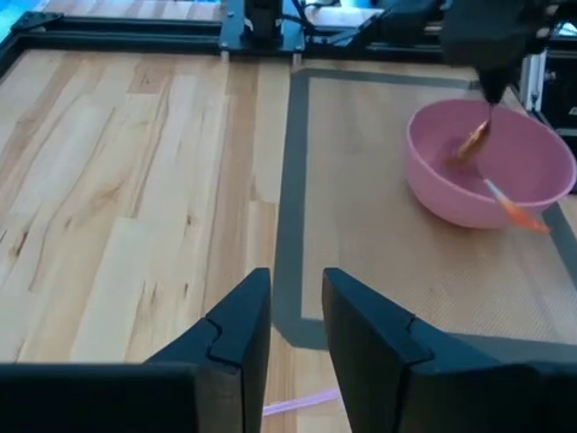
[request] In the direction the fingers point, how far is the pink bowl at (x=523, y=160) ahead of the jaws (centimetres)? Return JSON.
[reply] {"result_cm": 29.8}
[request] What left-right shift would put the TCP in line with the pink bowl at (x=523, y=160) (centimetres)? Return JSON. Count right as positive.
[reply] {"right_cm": 25.6}
